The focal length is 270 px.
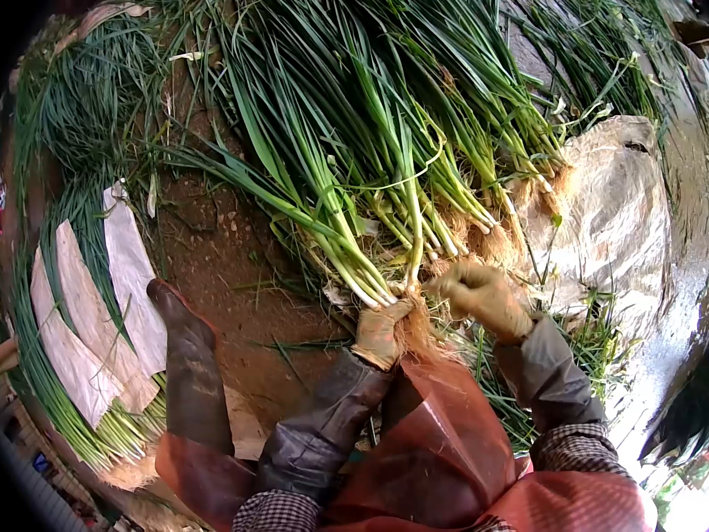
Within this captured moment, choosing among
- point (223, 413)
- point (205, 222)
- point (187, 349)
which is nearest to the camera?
point (223, 413)

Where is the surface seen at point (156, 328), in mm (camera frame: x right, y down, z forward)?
(-527, 161, 567)

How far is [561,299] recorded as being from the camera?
526mm

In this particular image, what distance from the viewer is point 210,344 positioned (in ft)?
1.819

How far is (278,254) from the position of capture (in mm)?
549

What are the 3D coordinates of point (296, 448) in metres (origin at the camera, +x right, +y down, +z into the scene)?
(-0.078, 0.229, 0.283)

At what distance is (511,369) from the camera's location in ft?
0.929

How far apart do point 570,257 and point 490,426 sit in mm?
525

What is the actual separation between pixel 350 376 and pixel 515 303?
0.747ft

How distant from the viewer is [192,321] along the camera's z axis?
0.548 m

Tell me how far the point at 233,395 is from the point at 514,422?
77.1 cm

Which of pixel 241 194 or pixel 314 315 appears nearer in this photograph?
pixel 241 194

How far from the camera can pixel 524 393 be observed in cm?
27.8

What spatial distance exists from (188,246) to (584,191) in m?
0.977

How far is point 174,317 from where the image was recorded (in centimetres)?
51.3

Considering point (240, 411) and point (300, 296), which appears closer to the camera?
point (300, 296)

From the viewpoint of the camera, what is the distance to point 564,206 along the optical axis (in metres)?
0.487

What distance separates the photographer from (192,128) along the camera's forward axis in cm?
50.3

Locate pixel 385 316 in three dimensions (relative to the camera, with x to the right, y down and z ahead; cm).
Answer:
(4.2, 6.9, 36.6)

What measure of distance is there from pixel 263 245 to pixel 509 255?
49.3cm

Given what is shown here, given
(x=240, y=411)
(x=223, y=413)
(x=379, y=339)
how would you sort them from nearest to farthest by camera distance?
(x=379, y=339) < (x=223, y=413) < (x=240, y=411)

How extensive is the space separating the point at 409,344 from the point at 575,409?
10.43 inches

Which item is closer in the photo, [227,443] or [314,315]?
[227,443]
